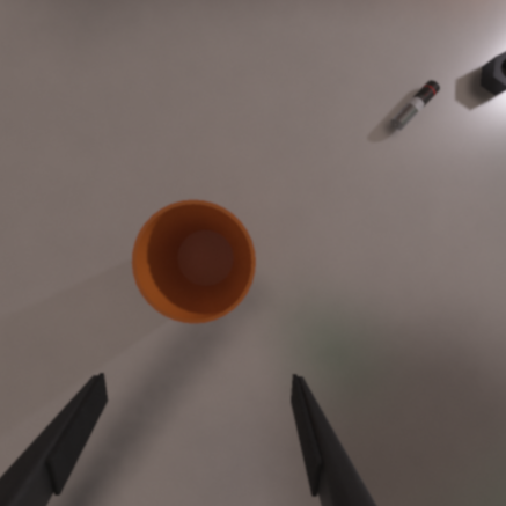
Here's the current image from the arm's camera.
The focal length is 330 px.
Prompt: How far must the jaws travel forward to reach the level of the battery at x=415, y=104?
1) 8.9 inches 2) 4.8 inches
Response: 1) 8.9 inches

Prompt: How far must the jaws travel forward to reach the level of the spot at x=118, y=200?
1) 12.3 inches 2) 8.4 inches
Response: 2) 8.4 inches

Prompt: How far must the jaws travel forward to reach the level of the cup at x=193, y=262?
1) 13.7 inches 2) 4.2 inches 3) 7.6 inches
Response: 3) 7.6 inches

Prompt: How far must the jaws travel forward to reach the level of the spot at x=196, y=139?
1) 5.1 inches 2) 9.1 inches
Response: 2) 9.1 inches

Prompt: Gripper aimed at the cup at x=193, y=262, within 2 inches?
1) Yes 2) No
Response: 1) Yes

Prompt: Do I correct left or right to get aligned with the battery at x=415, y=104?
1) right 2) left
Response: 1) right

